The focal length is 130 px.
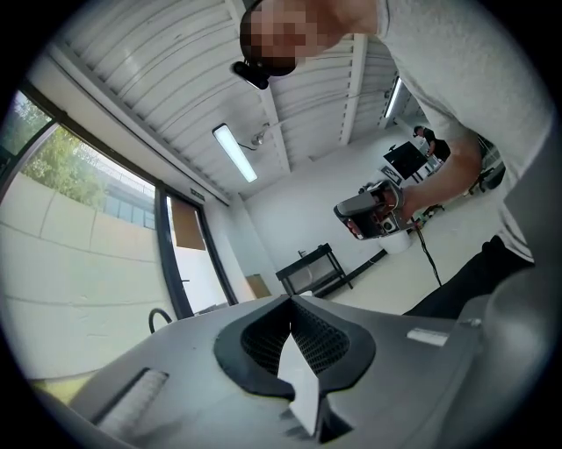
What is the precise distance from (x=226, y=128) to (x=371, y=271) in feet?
9.897

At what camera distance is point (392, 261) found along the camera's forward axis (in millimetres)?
1722

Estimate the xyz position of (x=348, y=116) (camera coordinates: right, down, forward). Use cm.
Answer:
(150.1, -245.9, 232.4)

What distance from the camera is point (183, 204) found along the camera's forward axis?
1919 mm

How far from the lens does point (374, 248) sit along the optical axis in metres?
2.308

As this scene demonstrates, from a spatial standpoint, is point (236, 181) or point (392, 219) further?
point (236, 181)

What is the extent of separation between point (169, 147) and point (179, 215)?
0.995 metres

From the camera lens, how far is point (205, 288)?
4.749ft

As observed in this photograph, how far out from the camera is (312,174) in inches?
118.12

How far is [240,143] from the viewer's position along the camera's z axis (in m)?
2.029

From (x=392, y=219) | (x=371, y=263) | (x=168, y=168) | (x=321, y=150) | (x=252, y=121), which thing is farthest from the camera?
(x=321, y=150)

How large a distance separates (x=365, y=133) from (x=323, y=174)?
2101 mm

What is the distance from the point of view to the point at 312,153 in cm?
304.2

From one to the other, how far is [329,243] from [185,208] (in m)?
2.689

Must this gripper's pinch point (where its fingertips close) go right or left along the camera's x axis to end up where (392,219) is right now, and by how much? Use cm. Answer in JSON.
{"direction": "right", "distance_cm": 20.5}

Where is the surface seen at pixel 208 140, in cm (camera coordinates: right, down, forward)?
(-113.9, -130.5, 171.0)

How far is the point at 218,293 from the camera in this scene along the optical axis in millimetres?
1604

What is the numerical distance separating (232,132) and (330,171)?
2269 millimetres

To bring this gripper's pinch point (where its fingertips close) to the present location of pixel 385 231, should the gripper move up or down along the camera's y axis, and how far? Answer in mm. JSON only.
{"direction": "up", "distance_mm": 40}

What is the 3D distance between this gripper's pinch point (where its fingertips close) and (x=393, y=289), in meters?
1.649

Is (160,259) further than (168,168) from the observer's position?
No

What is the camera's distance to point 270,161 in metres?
2.659

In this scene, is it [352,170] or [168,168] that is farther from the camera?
[352,170]

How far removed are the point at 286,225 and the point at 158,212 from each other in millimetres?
2208

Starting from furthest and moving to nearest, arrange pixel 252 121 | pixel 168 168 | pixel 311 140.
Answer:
pixel 311 140 → pixel 252 121 → pixel 168 168

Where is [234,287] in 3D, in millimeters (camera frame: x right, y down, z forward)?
(-728, 961, 1847)

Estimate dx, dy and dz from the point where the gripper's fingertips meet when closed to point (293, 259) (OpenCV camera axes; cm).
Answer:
(22.6, 63.5, 244.7)
